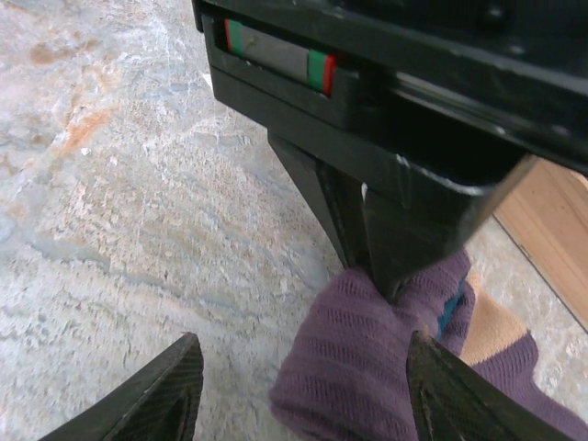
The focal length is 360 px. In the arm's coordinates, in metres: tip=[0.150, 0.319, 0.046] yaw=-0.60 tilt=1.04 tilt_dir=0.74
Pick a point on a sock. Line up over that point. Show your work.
Sock: at (340, 390)
Where the gripper would land: (278, 365)
Error right in the picture ≈ 0.015 m
Error up in the picture ≈ -0.008 m
Picture right, in the arm's axes = (cos(yaw), sin(yaw)) = (cos(-0.60), sin(-0.60)) = (0.825, -0.565)
Picture up, in the arm's axes = (-sin(yaw), cos(yaw)) = (0.565, 0.825)
Move = error right · picture right + error up · picture up = 0.015 · (0.825, -0.565) + (-0.008) · (0.565, 0.825) = (0.008, -0.015) m
New position = tip + move = (0.150, 0.319) + (0.008, -0.015) = (0.158, 0.304) m
Distance to move = √(0.008² + (-0.015)²) = 0.017 m
Lined up before moving (within 0.02 m)? 0.017 < 0.02, so yes
